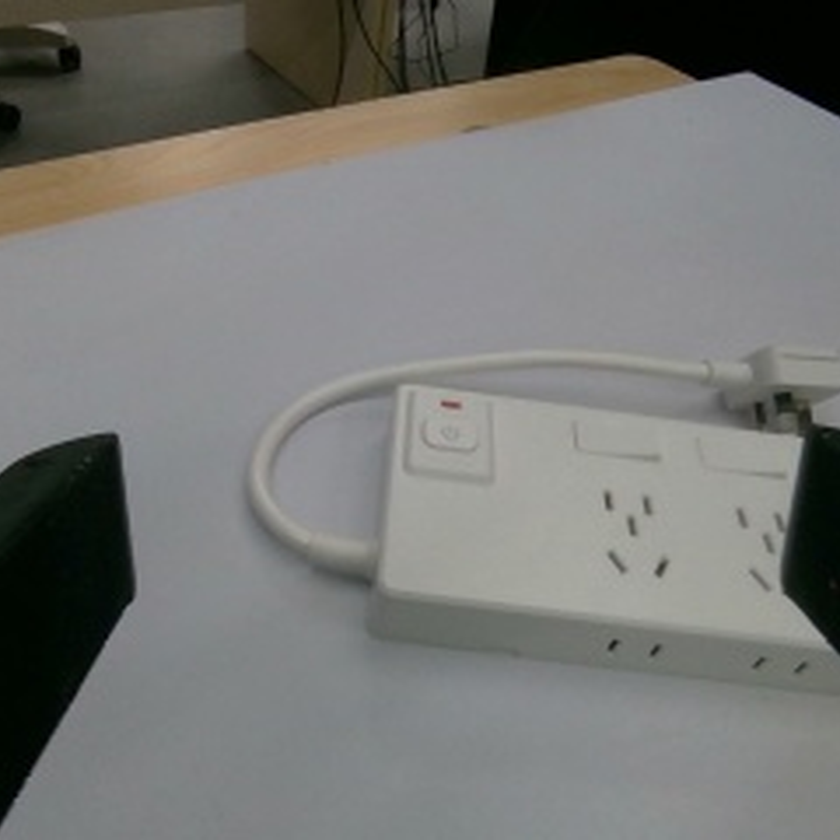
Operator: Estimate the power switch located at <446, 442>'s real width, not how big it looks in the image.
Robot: Probably around 1.1 inches.
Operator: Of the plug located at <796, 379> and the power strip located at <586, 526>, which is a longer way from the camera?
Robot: It's the plug.
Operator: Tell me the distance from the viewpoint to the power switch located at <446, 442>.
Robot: The camera is 9.7 inches from the power switch located at <446, 442>.
